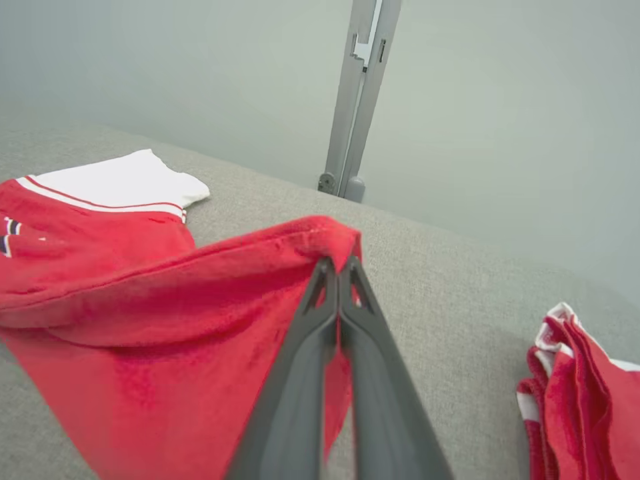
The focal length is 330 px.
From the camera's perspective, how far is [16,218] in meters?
0.260

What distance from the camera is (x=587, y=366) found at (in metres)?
0.187

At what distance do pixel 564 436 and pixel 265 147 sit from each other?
69.0cm

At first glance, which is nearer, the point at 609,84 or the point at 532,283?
the point at 532,283

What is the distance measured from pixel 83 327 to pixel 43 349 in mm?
33

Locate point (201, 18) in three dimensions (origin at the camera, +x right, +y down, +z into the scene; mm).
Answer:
(-224, -419, 609)

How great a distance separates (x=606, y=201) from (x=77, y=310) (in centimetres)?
78.1

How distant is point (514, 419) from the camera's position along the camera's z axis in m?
0.214

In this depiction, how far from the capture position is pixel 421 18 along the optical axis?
51.9 centimetres

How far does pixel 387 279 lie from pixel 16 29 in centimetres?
104.8

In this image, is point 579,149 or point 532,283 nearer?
point 532,283

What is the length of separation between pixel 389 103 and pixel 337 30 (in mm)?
153

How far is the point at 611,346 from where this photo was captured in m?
0.287

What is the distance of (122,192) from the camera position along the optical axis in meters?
0.314

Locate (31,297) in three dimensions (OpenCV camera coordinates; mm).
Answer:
(-166, 33, 185)

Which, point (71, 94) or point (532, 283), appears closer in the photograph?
point (532, 283)

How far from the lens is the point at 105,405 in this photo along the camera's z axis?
17.5cm

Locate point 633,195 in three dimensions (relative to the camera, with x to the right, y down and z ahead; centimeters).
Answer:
(56.2, -8.1, 55.9)

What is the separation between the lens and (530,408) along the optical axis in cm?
21.5

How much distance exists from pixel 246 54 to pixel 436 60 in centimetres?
35.1

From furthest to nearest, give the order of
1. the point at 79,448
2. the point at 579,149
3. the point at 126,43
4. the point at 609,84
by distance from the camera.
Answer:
1. the point at 126,43
2. the point at 579,149
3. the point at 609,84
4. the point at 79,448

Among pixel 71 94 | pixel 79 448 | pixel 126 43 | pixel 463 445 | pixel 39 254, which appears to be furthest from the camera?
pixel 71 94

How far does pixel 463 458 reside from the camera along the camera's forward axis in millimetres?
190
